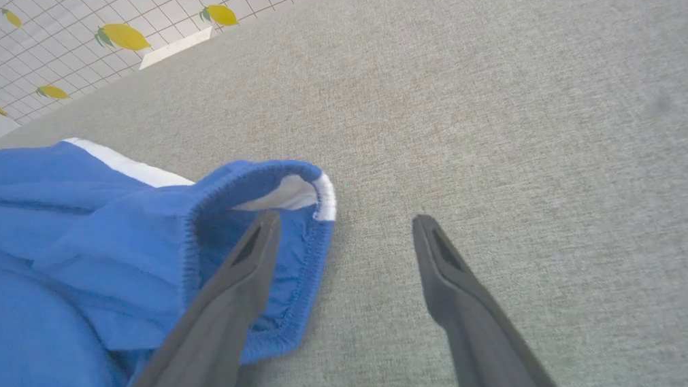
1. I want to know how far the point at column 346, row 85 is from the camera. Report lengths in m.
The camera is 0.216 m from the point at column 346, row 85.
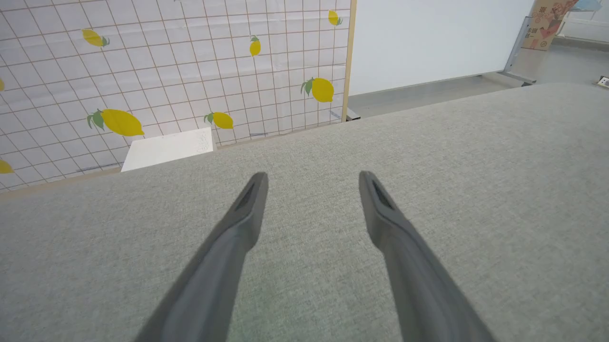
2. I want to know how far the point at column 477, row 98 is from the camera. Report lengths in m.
The camera is 0.360 m from the point at column 477, row 98.
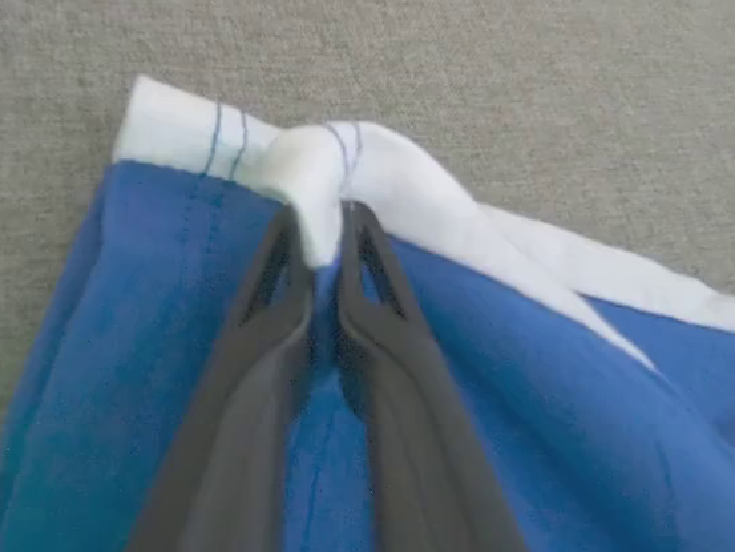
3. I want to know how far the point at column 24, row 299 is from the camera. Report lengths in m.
The camera is 0.111 m from the point at column 24, row 299.
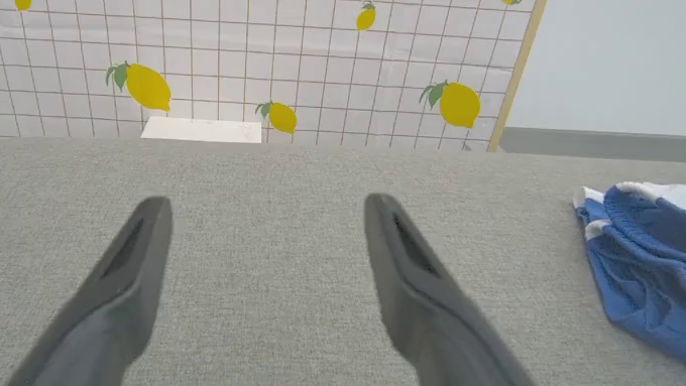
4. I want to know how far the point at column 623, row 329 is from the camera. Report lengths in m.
The camera is 0.303 m from the point at column 623, row 329.
